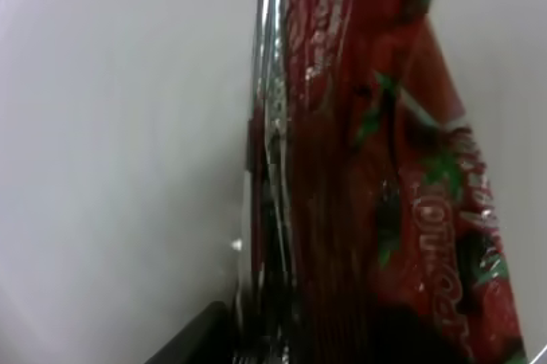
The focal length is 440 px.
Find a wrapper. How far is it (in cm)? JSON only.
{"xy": [374, 242], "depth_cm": 8.8}
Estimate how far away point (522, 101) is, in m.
0.095
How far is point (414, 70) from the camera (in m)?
0.089
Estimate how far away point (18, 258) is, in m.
0.101
